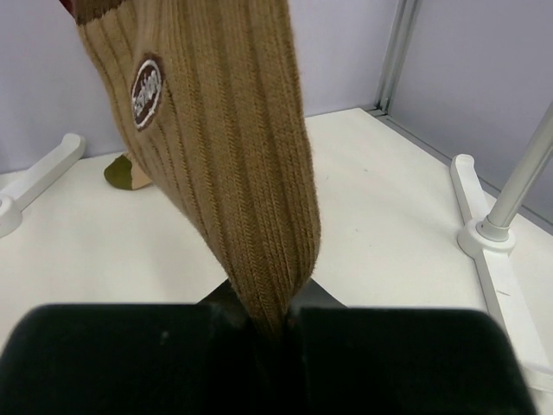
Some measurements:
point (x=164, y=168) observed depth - 87 mm
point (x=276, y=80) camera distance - 64 mm
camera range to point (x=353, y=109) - 720 mm
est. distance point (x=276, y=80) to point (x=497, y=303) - 372 mm
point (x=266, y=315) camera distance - 74 mm
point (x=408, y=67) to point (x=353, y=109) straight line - 141 mm
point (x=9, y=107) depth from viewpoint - 471 mm
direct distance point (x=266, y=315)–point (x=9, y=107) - 570 mm
